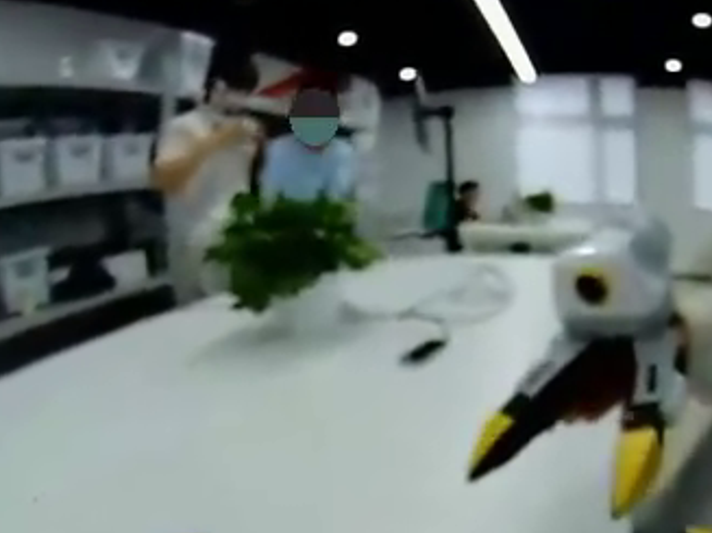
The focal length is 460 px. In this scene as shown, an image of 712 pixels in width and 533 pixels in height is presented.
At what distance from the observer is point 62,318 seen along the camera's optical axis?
221.3cm

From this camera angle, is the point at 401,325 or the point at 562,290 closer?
the point at 562,290

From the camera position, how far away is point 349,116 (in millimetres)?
4533

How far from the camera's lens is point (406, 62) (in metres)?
5.114

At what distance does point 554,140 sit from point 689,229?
1.765 meters

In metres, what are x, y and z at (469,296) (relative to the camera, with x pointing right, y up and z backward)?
(0.296, -0.078, -1.186)

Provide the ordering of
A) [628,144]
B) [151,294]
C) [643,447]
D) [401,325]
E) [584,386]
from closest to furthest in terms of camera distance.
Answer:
[643,447] < [584,386] < [401,325] < [151,294] < [628,144]

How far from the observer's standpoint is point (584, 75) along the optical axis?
14.307ft

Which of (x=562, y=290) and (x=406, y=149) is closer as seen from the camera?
(x=562, y=290)

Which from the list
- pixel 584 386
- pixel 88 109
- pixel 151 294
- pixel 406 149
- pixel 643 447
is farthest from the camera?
pixel 406 149

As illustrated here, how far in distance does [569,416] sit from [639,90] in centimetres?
517.1

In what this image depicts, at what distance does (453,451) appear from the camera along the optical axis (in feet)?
1.520

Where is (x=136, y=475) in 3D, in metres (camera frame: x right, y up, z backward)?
(-0.264, -0.225, -0.452)

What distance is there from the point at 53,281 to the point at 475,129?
14.686ft

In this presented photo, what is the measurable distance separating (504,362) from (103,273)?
7.614ft

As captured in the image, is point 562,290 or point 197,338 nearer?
point 562,290

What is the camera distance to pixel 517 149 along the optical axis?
4824 mm

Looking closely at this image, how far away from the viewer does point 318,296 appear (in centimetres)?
92.5

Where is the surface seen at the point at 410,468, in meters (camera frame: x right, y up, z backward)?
(0.052, -0.206, -0.439)

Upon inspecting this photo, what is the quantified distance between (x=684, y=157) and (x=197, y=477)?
5.191 meters

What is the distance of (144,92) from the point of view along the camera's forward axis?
2.233 meters

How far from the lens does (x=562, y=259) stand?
0.919 feet

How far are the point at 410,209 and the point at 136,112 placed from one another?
3226mm
